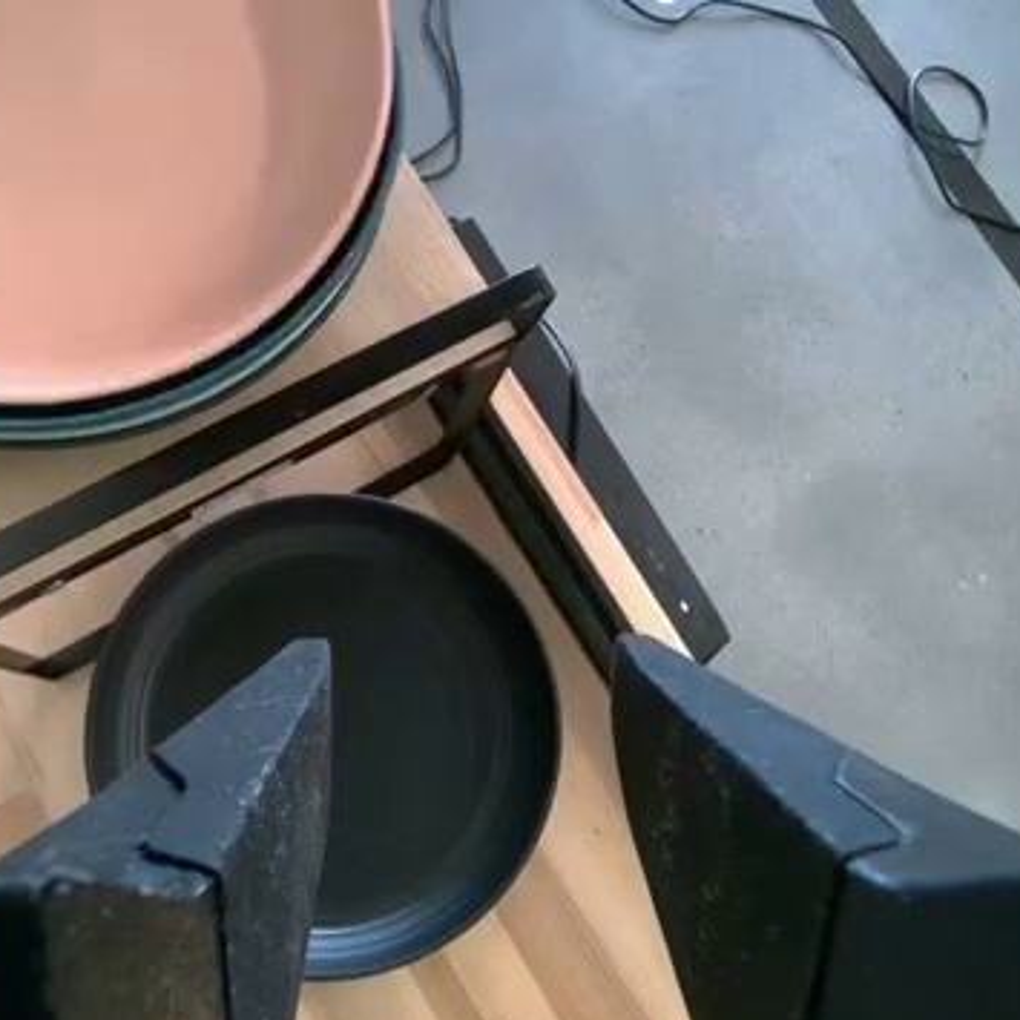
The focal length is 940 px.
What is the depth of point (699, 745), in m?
0.081
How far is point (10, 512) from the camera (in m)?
0.411
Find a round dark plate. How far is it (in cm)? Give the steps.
Pixel: (337, 570)
Edge pixels: (164, 560), (516, 874)
Size in pixels = √((516 − 164)² + (874 − 560)²) = 472 px
True size ≈ 19.6 cm
Depth = focal length × true size / size in pixels = 940 × 19.6 / 472 = 39.0 cm
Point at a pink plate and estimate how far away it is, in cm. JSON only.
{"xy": [12, 196], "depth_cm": 27.4}
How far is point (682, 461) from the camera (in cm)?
140.0
